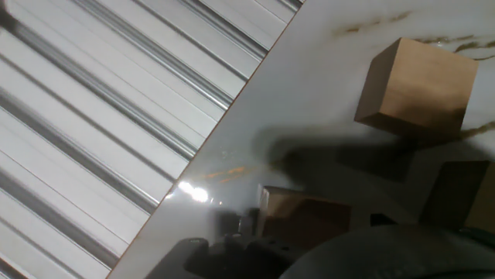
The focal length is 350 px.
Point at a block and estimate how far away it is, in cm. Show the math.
Pixel: (420, 80)
Endpoints: (367, 76), (466, 106)
Span in pixels = sqrt((466 - 367)^2 + (106 - 76)^2) = 103 px
Real span: about 6.5 cm
Depth = focal length * real span / span in pixels = 350 * 6.5 / 103 = 22.1 cm
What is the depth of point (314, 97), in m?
0.256
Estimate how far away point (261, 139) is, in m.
0.252
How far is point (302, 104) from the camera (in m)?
0.256
